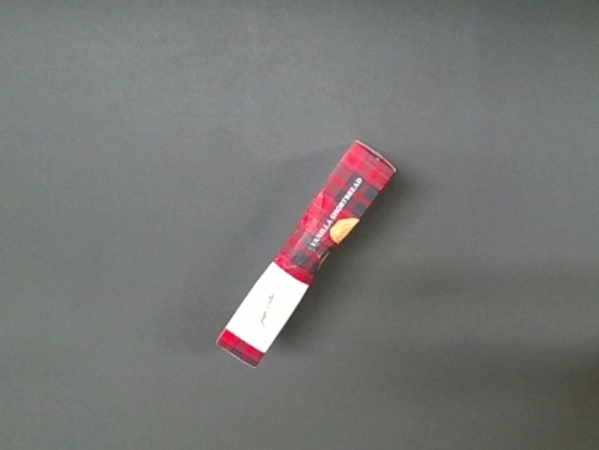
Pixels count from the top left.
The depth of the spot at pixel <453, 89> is 52.5 cm.
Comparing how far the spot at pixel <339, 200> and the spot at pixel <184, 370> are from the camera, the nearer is the spot at pixel <339, 200>.
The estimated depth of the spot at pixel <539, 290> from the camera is 54.6 cm.
